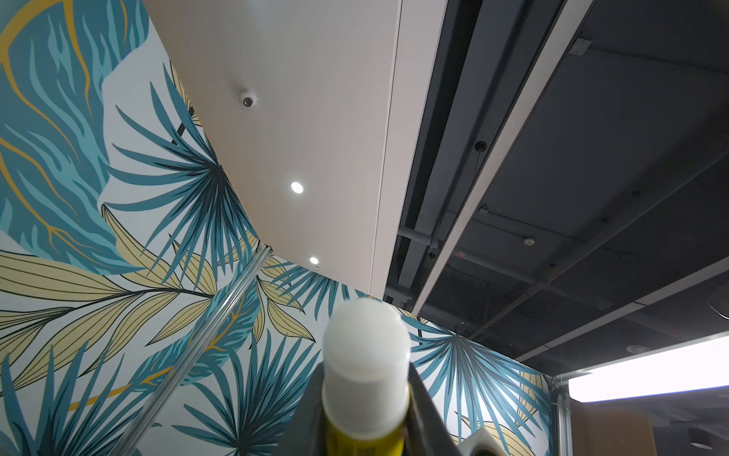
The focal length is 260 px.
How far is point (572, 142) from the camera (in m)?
2.215
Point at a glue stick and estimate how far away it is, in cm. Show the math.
Pixel: (365, 350)
Opposite edges: (324, 376), (407, 377)
Size in the image = √((407 - 324)² + (377 - 376)²) = 83 px
Real size ≈ 2.1 cm
Depth = focal length × real size / size in the image = 260 × 2.1 / 83 = 6.6 cm
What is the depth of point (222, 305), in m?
0.829
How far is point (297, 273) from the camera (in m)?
0.925
